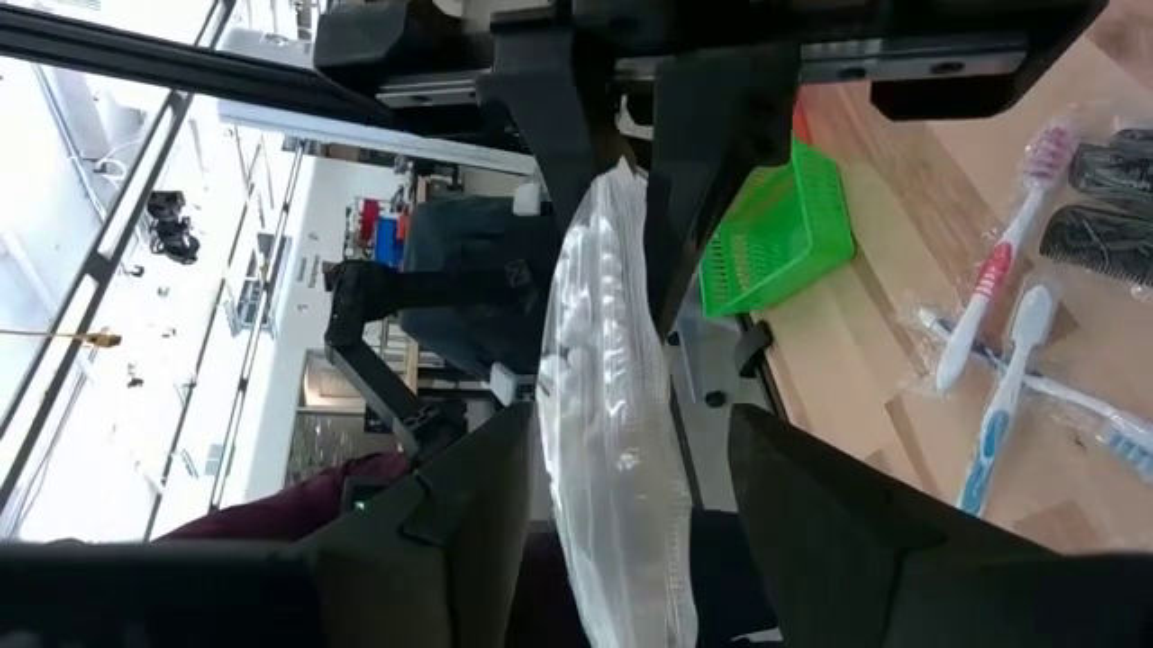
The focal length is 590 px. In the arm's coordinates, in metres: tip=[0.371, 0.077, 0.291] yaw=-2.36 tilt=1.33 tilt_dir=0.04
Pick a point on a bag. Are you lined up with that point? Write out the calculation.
Bag: at (615, 342)
Going straight down, the gripper lands at: (633, 425)
Offset right in the image ~ -0.001 m
Offset up in the image ~ 0.017 m
Image right, in the arm's axes = (cos(yaw), sin(yaw)) = (cos(-2.36), sin(-2.36)) = (-0.710, -0.704)
Image up, in the arm's axes = (-sin(yaw), cos(yaw)) = (0.704, -0.710)
Move = offset right * image right + offset up * image up = -0.001 * (-0.710, -0.704) + 0.017 * (0.704, -0.710) = (0.013, -0.011) m
Goal = tip + move = (0.371, 0.077) + (0.013, -0.011) = (0.384, 0.066) m
Length of the move = sqrt(0.013**2 + (-0.011)**2) = 0.017 m
Lined up (within 0.02 m)? 0.017 < 0.02, so yes
